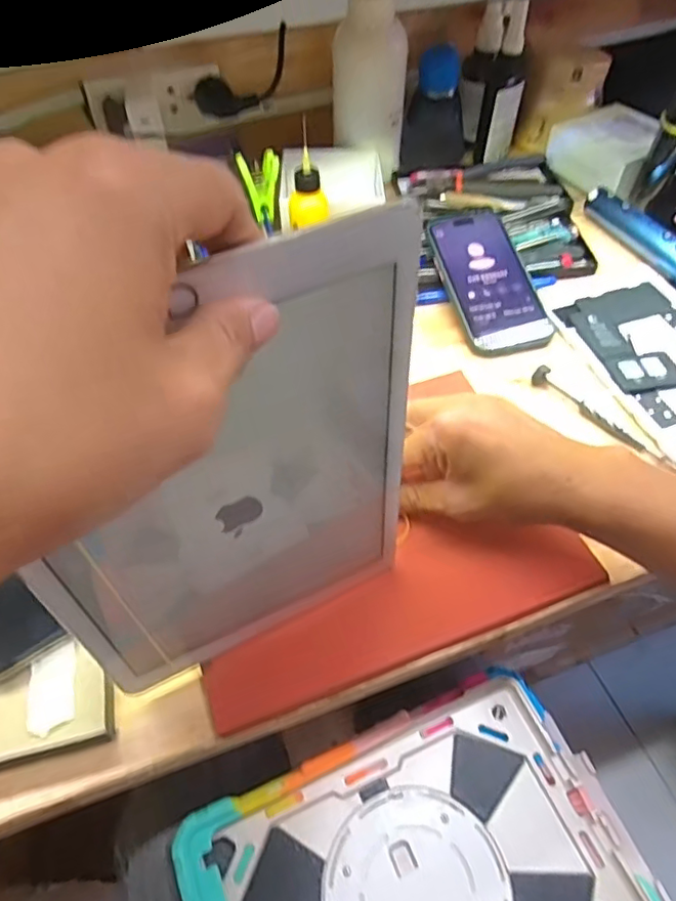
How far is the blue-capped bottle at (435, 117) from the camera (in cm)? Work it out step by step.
Opposite edges: (433, 46), (433, 170)
Actual size across the view ≈ 13.3 cm
Size in the image = 170 − 46 = 124 px
Focal length ≈ 600 px
Depth = focal length × actual size / size in the image = 600 × 13.3 / 124 = 64.4 cm
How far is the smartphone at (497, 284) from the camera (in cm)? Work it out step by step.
Opposite edges: (454, 216), (517, 352)
Actual size across the view ≈ 13.5 cm
Size in the image = √((517 − 454)² + (352 − 216)²) = 150 px
Depth = focal length × actual size / size in the image = 600 × 13.5 / 150 = 54.0 cm
